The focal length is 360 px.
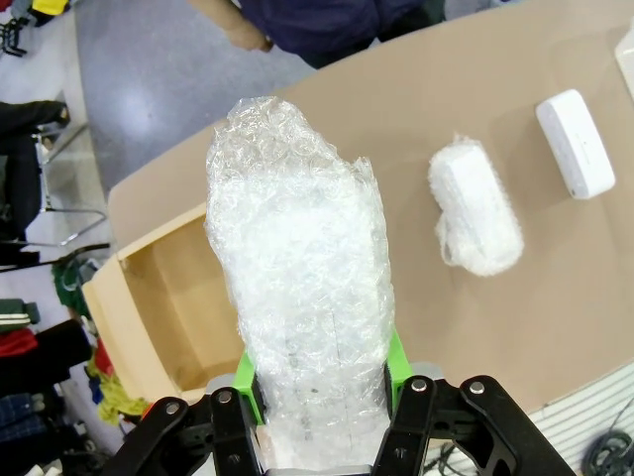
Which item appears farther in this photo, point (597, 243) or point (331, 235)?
point (597, 243)

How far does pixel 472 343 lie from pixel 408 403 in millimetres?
428

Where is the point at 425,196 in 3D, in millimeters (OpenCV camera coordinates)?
(140, -63, 462)

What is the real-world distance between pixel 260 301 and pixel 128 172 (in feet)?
5.827

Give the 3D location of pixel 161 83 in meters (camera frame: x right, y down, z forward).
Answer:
(-0.764, -0.773, 1.503)

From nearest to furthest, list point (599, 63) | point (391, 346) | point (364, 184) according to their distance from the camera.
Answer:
point (364, 184), point (391, 346), point (599, 63)

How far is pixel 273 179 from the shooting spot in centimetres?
10.4

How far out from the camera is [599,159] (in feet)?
1.110

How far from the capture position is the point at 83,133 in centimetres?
164.1

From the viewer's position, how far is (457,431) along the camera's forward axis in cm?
9.7

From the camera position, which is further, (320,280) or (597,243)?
(597,243)

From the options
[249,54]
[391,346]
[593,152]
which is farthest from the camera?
[249,54]

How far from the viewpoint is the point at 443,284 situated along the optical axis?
0.469 metres

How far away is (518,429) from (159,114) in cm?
178.0

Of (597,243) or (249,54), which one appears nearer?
(597,243)

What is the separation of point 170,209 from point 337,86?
1.051 ft

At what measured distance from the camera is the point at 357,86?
1.522 ft

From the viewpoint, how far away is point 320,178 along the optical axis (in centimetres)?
10.3

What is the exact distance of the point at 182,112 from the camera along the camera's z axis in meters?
1.489

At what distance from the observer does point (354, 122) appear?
1.543 ft

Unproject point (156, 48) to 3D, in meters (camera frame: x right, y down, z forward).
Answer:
(-0.830, -0.989, 1.497)

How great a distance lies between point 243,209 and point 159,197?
0.506 meters
